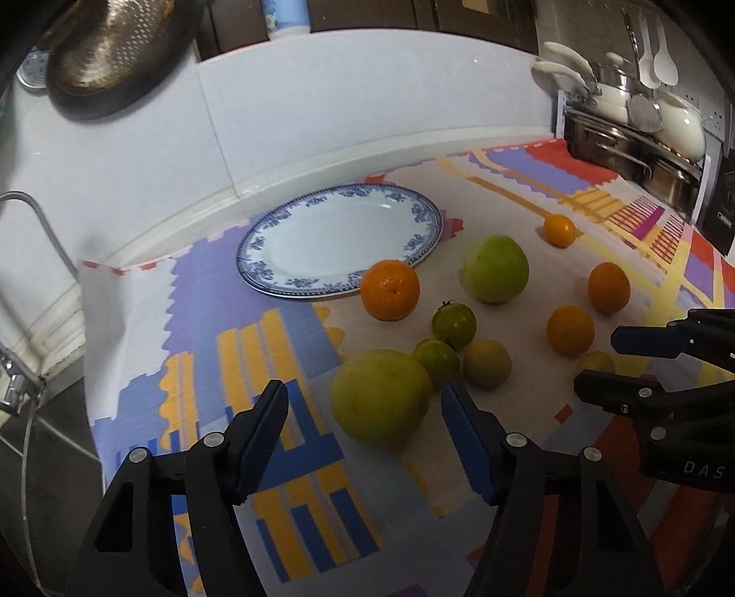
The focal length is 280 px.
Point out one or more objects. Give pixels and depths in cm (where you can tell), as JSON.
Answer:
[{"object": "large yellow-green fruit", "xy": [381, 397], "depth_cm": 11.4}, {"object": "empty blue-rimmed plate", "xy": [340, 239], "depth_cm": 28.3}, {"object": "green apple", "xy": [496, 269], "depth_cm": 17.0}, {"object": "dark pan", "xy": [106, 60]}, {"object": "small yellow fruit", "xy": [595, 361], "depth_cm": 12.6}, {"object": "rack", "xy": [633, 152]}]

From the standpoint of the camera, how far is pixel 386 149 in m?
0.376

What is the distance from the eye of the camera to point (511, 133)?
1.440 feet

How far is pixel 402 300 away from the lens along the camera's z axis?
181 mm

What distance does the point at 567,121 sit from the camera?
41.2 cm

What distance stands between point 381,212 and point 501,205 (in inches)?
5.95

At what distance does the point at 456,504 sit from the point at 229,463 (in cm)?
10.9

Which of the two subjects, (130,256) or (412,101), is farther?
(412,101)

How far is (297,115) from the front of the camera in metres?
0.297

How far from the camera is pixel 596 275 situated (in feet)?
0.536

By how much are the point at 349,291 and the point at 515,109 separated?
22.01 inches

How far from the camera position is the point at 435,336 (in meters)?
0.184

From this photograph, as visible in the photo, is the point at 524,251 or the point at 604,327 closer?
the point at 604,327

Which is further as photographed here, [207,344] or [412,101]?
[412,101]

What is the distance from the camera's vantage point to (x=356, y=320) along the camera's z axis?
0.205 metres

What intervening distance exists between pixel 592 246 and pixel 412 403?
27.8 centimetres

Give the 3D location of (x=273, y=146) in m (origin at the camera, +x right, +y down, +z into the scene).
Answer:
(-0.120, -0.219, 0.313)

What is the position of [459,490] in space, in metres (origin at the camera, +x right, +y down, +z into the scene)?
(0.047, 0.089, 0.115)
